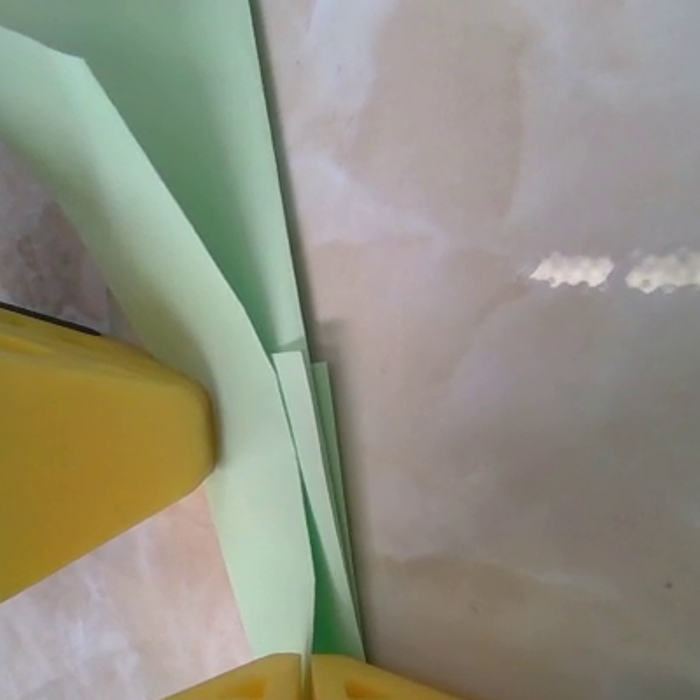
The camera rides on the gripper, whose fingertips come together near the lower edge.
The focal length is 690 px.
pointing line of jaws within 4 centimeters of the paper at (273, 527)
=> Yes.
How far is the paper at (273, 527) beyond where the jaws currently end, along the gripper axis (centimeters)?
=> 1.1 centimeters.
